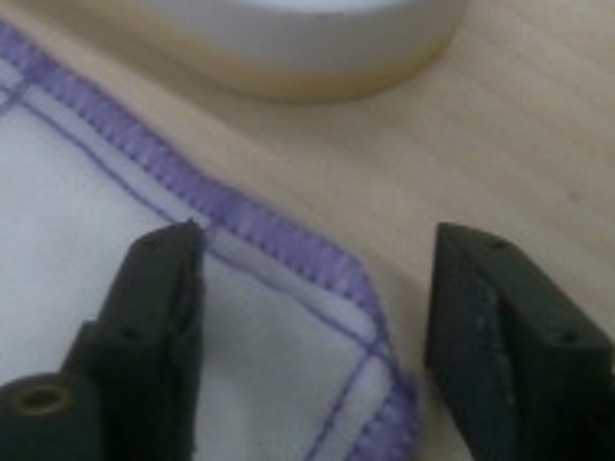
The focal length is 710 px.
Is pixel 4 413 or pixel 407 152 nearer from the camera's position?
pixel 4 413

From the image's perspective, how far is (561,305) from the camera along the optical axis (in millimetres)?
78

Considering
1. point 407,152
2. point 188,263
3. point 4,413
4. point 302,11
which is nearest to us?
point 4,413

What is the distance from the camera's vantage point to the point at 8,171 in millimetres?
121

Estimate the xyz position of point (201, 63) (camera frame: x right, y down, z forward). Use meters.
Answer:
(-0.019, -0.030, 0.126)

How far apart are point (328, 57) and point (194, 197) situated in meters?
0.033

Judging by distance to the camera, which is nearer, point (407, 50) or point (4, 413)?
point (4, 413)

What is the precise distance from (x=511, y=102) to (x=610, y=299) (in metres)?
0.039

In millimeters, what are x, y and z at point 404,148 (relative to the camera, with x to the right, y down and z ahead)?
(17, -15, 129)

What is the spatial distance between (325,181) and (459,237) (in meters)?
0.038

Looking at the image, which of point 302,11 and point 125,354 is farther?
point 302,11

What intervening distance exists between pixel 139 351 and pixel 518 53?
0.100 meters

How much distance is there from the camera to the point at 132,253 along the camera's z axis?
0.088 metres

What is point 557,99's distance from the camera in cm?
13.5

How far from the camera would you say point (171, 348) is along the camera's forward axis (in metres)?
0.073

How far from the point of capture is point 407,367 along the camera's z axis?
114 millimetres

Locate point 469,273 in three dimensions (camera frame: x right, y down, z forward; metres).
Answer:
(0.019, 0.005, 0.086)

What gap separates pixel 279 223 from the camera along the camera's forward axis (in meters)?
0.121

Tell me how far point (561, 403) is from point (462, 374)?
0.016m

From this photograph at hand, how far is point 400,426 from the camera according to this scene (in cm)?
11.1

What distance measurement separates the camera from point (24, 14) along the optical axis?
0.133 m

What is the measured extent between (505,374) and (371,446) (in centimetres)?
3.8

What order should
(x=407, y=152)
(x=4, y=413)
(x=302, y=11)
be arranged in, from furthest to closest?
(x=407, y=152)
(x=302, y=11)
(x=4, y=413)
